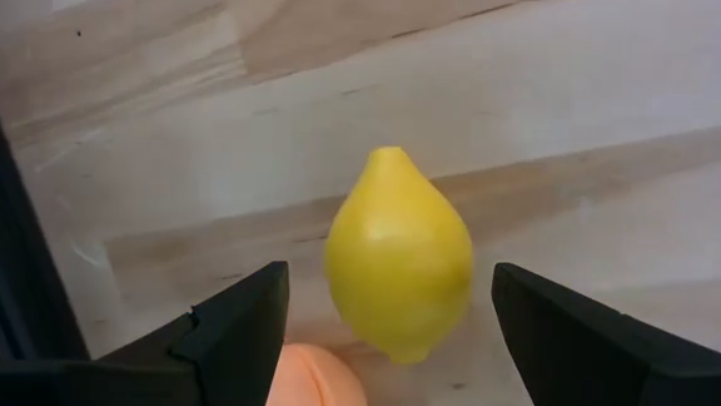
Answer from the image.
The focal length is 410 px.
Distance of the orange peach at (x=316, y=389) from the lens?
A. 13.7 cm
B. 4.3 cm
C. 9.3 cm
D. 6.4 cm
A.

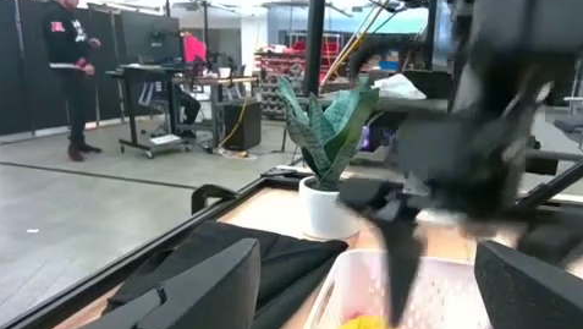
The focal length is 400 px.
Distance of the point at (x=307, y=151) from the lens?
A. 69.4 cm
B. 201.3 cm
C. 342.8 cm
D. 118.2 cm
A.

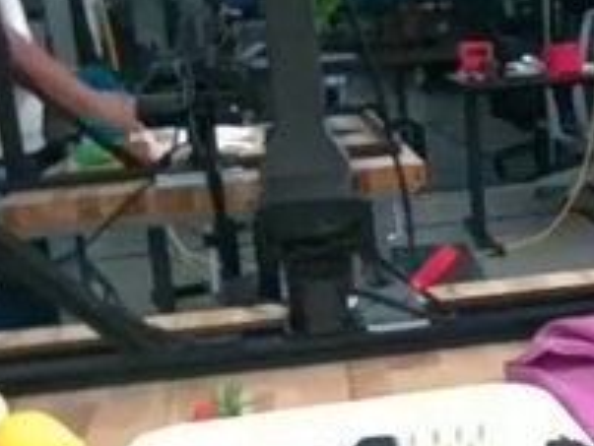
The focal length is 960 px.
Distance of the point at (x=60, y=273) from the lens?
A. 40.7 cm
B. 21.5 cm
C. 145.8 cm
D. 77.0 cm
D.

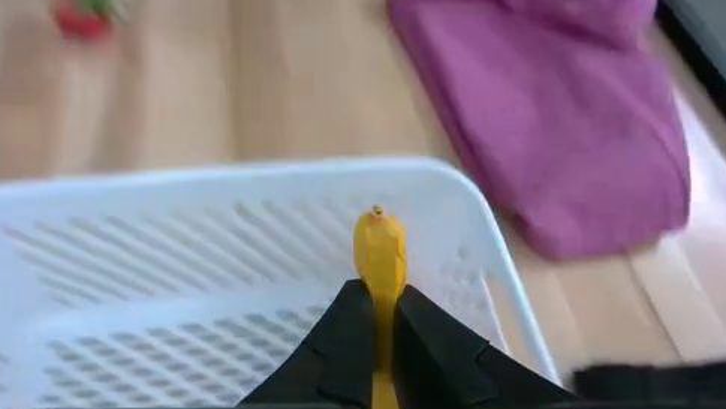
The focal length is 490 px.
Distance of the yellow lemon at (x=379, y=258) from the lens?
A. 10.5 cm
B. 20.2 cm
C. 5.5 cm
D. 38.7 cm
A.

